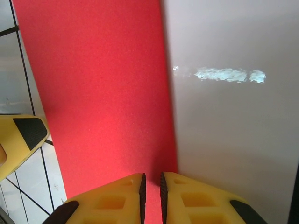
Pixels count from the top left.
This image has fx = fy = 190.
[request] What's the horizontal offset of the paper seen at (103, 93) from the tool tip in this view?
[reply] 0.028 meters left.
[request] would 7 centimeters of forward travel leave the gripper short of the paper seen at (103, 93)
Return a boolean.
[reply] False
